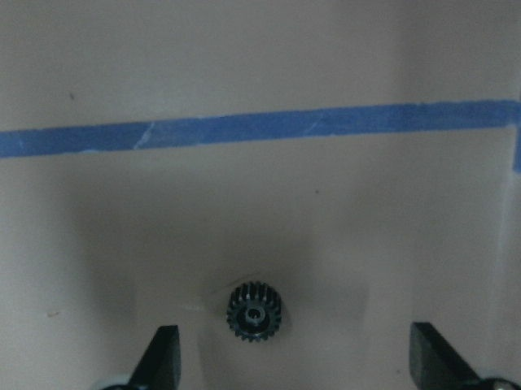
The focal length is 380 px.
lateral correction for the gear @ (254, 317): left
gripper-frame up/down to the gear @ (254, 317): up: 0.009m
